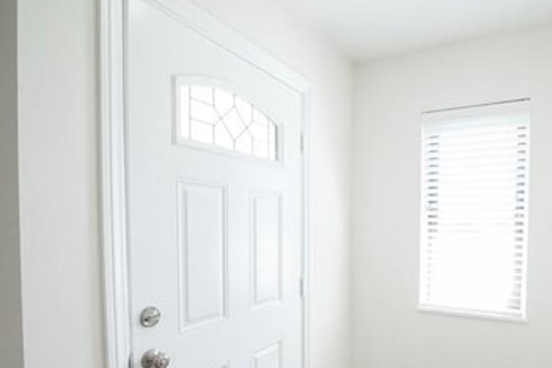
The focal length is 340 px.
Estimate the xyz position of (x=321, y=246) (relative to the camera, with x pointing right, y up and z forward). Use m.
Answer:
(0.30, -0.39, 2.07)

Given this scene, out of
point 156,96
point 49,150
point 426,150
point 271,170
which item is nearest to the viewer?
point 49,150

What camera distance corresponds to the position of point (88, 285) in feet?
3.67

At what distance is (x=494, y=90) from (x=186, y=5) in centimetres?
162

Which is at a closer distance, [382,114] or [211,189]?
[211,189]

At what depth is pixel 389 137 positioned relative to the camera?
2.25 meters

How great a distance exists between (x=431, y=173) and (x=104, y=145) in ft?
5.66

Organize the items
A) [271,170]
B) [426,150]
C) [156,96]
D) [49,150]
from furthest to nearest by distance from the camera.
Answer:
[426,150]
[271,170]
[156,96]
[49,150]

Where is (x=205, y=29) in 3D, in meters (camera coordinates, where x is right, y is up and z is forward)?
(-0.23, 0.56, 1.53)

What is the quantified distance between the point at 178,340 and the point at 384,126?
1.76 m

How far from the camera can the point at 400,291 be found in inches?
81.5

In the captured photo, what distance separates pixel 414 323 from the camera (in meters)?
1.99

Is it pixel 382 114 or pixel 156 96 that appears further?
pixel 382 114

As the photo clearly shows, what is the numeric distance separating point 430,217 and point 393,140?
57 cm

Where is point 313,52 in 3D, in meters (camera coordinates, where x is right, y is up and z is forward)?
(0.26, 0.73, 2.13)

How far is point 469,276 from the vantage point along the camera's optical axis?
1.84 metres

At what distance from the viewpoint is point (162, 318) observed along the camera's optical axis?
49.6 inches

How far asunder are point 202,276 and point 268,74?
997 millimetres

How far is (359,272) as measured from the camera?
7.48 ft

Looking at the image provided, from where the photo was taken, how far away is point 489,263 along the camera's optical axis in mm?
1774

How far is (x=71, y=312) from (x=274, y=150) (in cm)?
109

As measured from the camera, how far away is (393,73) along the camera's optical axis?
7.50 ft

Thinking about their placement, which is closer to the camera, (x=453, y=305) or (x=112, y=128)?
(x=112, y=128)
